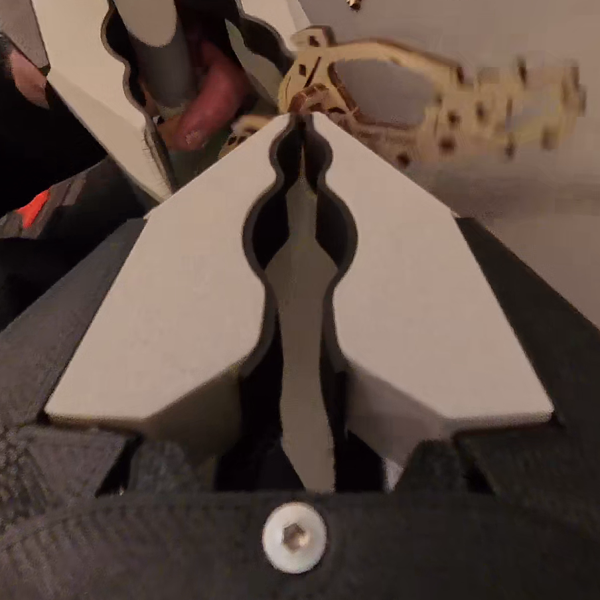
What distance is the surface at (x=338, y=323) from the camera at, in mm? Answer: approximately 78 mm
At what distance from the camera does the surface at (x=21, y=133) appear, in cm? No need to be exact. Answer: approximately 32 cm
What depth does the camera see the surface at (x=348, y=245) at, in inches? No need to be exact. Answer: approximately 4 in
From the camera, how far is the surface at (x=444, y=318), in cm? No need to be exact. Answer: approximately 8 cm
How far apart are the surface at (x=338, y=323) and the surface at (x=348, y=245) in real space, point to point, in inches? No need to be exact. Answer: approximately 1 in
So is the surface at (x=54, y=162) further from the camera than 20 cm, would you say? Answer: yes
